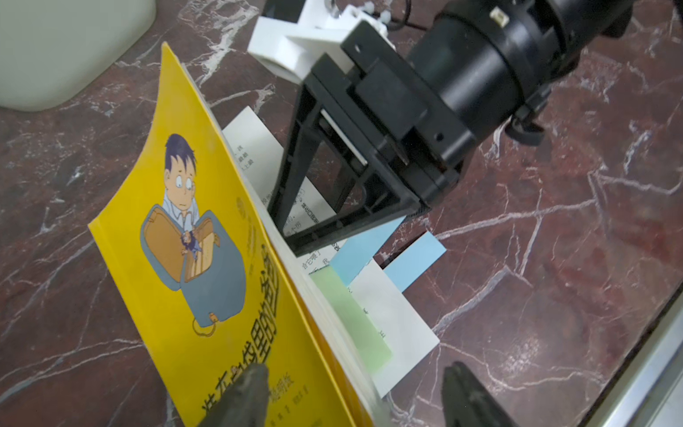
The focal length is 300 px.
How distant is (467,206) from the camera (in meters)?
0.24

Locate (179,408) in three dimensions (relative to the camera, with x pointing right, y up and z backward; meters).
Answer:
(-0.099, -0.112, -0.189)

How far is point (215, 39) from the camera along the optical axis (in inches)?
12.14

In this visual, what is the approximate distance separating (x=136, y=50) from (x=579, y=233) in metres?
0.44

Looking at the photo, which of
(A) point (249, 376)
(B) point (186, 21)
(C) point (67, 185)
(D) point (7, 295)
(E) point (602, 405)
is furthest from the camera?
(B) point (186, 21)

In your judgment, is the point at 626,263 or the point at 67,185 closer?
the point at 626,263

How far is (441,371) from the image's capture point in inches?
7.75

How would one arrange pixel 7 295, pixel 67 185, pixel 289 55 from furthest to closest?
pixel 67 185, pixel 7 295, pixel 289 55

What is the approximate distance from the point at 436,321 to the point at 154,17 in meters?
0.39

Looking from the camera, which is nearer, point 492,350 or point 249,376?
point 249,376

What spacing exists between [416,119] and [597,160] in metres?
0.25

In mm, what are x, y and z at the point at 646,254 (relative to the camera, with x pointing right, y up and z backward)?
(240, -30, -224)

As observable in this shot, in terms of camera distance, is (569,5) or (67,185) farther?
(67,185)

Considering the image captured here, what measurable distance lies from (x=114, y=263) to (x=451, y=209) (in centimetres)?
25.4

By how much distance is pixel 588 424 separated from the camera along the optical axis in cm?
18.5

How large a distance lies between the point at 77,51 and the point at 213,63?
10.6 centimetres

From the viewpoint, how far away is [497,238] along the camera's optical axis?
0.23 meters

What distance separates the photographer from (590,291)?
0.703ft

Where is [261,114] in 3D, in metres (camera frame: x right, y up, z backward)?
(-0.073, 0.085, -0.274)

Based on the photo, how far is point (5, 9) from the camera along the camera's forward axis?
211 mm

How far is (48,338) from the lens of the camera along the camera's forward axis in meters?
0.21

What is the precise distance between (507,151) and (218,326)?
10.13 inches

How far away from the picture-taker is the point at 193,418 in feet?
0.60
